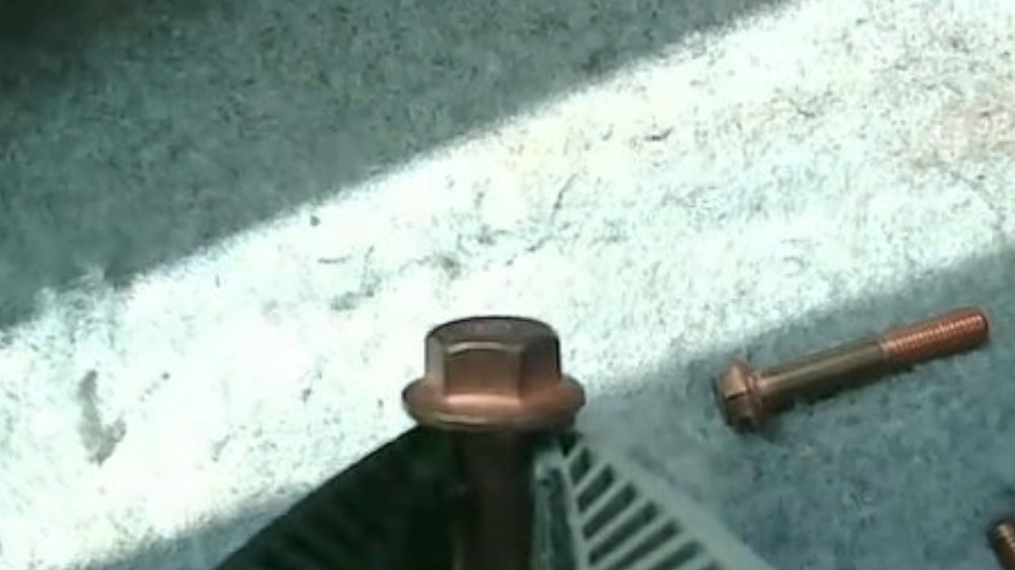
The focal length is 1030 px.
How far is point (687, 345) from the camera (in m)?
0.29
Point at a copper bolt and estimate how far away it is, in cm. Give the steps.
Position in the image: (751, 393)
Opposite edges: (717, 400), (986, 340)
Span in the image = √((986 - 717)² + (400 - 340)²) = 276 px
Real span ≈ 7.7 cm
Depth = focal length × real span / span in the image = 1030 × 7.7 / 276 = 28.7 cm
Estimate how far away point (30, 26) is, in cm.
32.9
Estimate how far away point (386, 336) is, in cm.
30.3
